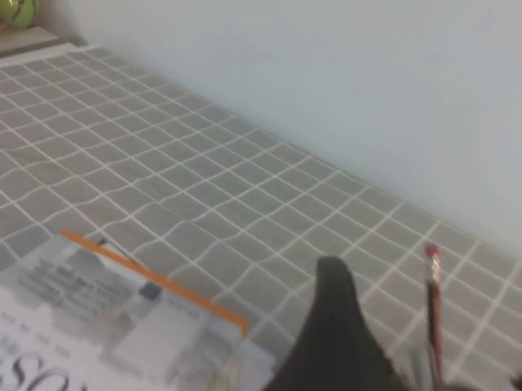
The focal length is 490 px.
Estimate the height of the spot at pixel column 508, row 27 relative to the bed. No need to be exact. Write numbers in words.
two hundred thirty-five millimetres
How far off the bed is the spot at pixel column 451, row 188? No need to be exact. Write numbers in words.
forty-six millimetres
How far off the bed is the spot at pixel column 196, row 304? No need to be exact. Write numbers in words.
forty-one millimetres
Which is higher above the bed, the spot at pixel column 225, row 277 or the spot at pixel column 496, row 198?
the spot at pixel column 496, row 198
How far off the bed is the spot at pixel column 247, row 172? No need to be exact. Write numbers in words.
zero millimetres
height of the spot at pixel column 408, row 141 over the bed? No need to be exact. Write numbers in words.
eighty millimetres
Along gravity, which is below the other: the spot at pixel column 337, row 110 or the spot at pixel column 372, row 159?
the spot at pixel column 372, row 159
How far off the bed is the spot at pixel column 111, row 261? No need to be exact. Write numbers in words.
forty millimetres
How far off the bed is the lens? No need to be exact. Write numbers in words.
three hundred forty millimetres
